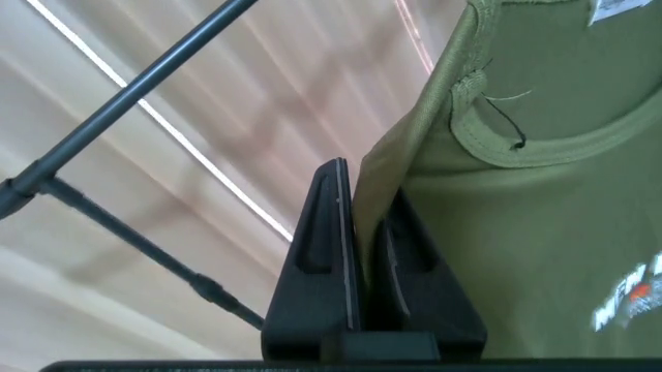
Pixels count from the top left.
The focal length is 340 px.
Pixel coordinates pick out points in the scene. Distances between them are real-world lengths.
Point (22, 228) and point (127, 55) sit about 0.411 meters from each other.
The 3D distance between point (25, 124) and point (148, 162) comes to 0.206 meters.
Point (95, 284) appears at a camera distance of 0.779 meters.
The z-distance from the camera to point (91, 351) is 0.853 meters.
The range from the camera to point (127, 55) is 0.605 meters.
